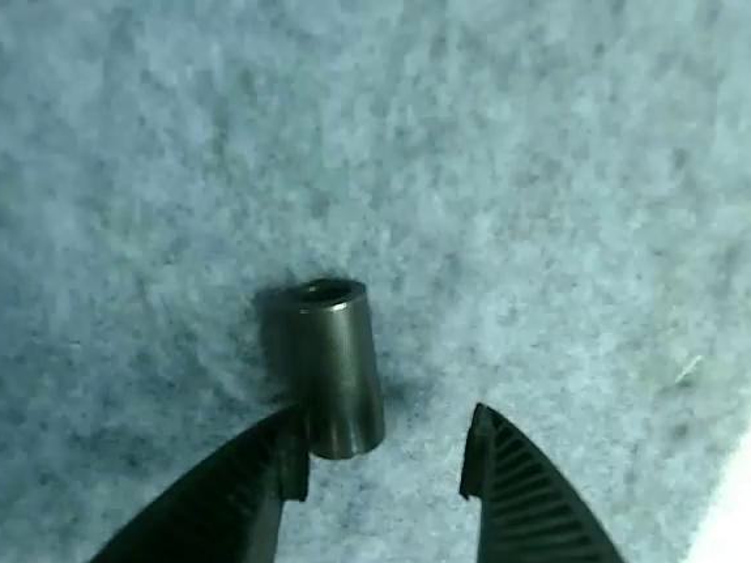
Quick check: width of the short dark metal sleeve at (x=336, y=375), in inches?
0.6in.
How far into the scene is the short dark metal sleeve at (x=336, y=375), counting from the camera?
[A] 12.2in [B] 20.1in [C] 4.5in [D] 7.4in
[C]
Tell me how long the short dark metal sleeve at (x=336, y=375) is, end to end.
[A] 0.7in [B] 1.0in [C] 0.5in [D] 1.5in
[D]
